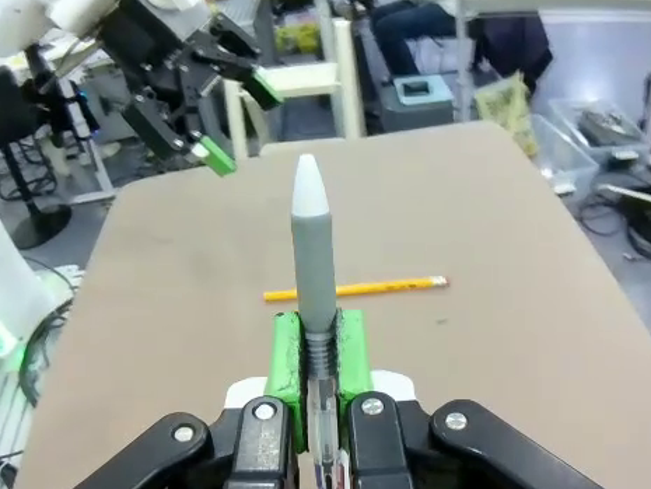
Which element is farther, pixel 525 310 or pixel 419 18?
pixel 419 18

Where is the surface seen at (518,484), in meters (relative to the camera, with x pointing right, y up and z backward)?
(0.035, -0.044, -0.081)

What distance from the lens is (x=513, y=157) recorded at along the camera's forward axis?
0.648 meters

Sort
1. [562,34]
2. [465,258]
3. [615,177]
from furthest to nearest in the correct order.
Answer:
[562,34] > [615,177] > [465,258]

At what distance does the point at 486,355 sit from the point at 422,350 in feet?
0.186

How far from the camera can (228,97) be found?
1532 millimetres

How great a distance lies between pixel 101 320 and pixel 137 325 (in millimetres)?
52

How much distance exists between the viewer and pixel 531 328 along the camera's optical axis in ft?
1.418

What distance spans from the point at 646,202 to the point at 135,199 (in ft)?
6.168

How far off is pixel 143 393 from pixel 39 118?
2.165 meters

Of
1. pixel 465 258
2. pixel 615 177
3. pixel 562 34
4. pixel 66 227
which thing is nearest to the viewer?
pixel 465 258

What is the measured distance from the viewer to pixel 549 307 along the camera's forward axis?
44.6 cm

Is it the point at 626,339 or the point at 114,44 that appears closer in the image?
the point at 114,44

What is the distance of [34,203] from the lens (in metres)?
2.366

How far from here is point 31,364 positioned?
641 mm

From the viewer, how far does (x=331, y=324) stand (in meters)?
0.142

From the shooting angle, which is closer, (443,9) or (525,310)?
(525,310)

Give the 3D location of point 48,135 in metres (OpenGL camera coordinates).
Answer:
(-1.509, 0.590, -2.441)

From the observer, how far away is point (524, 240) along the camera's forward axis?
1.716 ft

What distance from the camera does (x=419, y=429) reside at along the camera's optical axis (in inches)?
4.05

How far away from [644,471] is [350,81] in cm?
128.8

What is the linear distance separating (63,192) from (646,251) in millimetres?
2779

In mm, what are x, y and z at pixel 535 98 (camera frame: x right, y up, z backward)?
(1197, 820, -2640)
